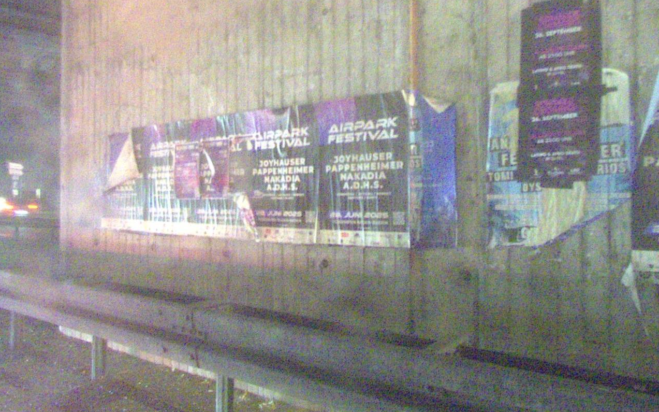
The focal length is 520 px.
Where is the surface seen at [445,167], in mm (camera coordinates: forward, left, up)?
(2766, -596, 196)

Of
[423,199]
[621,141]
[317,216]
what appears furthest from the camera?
[317,216]

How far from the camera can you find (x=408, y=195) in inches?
111

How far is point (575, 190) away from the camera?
95.2 inches

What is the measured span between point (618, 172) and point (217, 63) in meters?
2.50

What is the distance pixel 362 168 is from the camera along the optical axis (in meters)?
2.99

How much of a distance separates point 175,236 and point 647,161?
2956 millimetres

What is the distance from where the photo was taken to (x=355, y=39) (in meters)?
3.00

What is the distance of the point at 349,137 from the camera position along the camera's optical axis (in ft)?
9.80

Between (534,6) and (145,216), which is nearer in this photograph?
(534,6)

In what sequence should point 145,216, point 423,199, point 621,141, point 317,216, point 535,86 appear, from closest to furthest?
point 621,141, point 535,86, point 423,199, point 317,216, point 145,216

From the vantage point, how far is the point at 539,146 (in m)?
2.47

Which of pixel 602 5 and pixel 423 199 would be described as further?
pixel 423 199

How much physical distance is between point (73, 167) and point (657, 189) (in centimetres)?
442

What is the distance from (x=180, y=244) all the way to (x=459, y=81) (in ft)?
7.42

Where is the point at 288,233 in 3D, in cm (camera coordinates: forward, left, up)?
(327, 27, -17)

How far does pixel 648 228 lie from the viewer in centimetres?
226

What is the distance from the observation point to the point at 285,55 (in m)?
3.25

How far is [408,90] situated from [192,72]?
5.66 ft

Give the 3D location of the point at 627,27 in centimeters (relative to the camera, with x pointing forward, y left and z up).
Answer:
(231, -124, 73)

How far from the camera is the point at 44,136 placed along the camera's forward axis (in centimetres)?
457

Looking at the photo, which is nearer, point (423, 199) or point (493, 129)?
point (493, 129)

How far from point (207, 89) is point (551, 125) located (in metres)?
2.26
